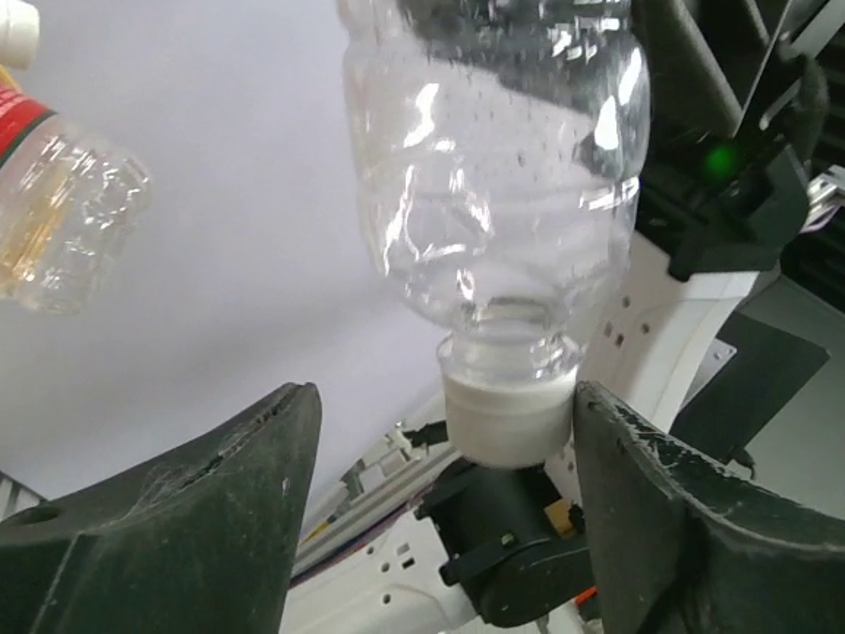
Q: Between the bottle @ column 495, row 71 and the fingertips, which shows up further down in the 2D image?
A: In the 2D image, the fingertips appear further down.
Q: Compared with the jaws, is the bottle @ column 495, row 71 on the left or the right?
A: I'm going with right.
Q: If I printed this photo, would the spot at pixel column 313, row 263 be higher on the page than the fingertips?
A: Yes.
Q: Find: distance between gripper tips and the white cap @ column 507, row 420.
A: Distance is 2.4 centimeters.
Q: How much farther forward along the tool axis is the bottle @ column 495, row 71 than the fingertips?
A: That'd be 1.8 centimeters.
